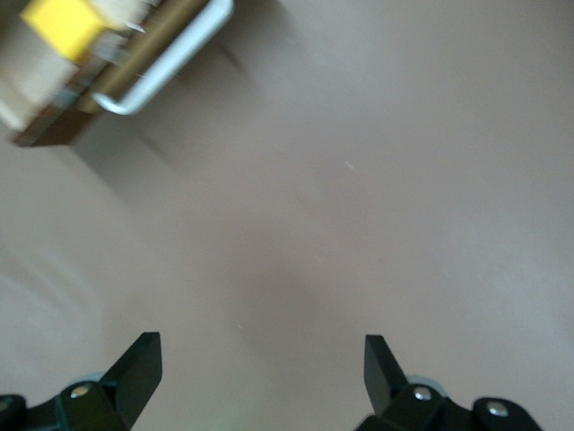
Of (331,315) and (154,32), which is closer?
(154,32)

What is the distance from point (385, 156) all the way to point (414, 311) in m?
0.245

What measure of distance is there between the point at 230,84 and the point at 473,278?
18.17 inches

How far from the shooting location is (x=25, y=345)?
1.928ft

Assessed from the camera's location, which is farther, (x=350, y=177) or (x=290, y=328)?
(x=290, y=328)

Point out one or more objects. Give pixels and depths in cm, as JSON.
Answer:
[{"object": "block", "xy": [64, 23], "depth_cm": 33.7}]

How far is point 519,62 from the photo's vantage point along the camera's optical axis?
1.519 feet

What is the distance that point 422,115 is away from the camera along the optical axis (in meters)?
0.483

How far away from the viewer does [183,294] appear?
1.820ft

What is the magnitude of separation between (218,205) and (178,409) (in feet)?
1.217

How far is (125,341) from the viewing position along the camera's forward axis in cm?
57.7

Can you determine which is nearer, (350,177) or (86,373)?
(350,177)

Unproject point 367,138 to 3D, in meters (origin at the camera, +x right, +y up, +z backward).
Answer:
(0.111, 0.111, -0.492)

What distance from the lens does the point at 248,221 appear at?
525mm

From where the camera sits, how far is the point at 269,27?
18.46 inches

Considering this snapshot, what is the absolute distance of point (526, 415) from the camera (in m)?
0.095

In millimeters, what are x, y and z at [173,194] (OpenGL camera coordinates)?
(-174, 34, -522)

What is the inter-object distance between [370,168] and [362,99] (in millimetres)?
97
